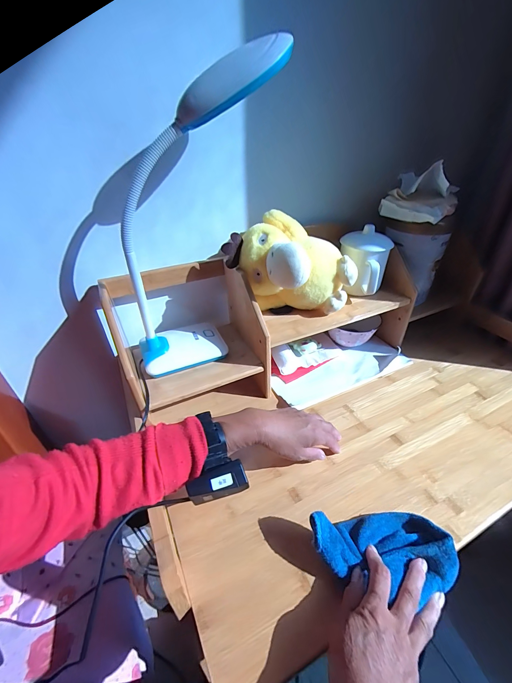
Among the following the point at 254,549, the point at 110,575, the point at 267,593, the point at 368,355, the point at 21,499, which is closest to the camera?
the point at 21,499

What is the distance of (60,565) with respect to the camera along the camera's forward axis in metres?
0.48

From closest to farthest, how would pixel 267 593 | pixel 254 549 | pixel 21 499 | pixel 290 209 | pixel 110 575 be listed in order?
1. pixel 21 499
2. pixel 267 593
3. pixel 254 549
4. pixel 110 575
5. pixel 290 209

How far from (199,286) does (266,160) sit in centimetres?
25.6

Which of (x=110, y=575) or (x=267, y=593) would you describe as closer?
(x=267, y=593)

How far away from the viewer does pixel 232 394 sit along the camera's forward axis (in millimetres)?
563

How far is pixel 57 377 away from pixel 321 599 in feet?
1.82

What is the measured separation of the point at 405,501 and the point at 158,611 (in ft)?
2.84

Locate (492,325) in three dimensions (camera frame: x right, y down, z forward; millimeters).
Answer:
(548, -37, 677)

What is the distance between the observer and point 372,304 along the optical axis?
58.1cm

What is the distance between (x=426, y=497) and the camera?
399 millimetres

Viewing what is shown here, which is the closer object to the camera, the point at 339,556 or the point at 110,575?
the point at 339,556

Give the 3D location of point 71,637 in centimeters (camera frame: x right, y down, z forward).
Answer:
(-27.5, 44.0, 42.5)

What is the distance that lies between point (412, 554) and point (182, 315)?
0.52 meters

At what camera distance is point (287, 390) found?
1.850 feet

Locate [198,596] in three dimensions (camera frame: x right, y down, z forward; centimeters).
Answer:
(-6.3, 28.1, 31.5)

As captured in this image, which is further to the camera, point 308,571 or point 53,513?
point 308,571

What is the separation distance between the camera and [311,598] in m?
0.31

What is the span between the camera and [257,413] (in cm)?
38.5

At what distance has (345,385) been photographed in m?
0.57

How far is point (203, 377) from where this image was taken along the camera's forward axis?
19.42 inches

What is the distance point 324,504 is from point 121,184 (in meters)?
0.55

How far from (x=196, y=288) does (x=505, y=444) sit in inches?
23.09
